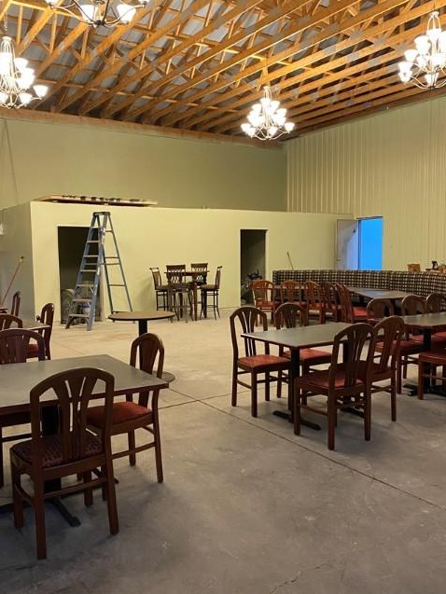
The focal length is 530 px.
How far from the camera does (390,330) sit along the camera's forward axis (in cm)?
392

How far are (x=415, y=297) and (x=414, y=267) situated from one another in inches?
204

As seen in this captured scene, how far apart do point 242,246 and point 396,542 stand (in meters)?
12.5

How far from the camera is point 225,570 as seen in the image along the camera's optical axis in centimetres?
223

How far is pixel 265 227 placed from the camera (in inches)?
514

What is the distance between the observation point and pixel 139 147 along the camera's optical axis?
14.3 m

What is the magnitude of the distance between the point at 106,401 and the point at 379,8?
23.8ft

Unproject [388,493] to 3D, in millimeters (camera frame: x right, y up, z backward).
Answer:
(916, -1089, -2882)

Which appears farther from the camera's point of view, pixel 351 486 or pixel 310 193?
pixel 310 193

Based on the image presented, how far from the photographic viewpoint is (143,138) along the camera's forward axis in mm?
14318

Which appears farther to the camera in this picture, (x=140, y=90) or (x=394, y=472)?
(x=140, y=90)

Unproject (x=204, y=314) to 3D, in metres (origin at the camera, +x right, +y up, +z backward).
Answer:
(-0.38, -0.38, -11.13)

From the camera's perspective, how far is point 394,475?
3.12 meters

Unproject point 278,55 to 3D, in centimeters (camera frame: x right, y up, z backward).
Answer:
(98, 427, -934)

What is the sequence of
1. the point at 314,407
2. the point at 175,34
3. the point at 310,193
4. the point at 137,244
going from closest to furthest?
1. the point at 314,407
2. the point at 175,34
3. the point at 137,244
4. the point at 310,193

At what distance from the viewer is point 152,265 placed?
11.6 meters

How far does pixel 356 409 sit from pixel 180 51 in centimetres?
726

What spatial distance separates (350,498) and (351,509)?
0.40 ft

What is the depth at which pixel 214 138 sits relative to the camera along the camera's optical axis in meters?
15.4

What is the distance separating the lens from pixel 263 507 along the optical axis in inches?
109

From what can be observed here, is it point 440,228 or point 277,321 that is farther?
point 440,228

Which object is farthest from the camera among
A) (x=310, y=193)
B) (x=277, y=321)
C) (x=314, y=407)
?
(x=310, y=193)

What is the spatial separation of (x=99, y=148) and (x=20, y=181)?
2159mm
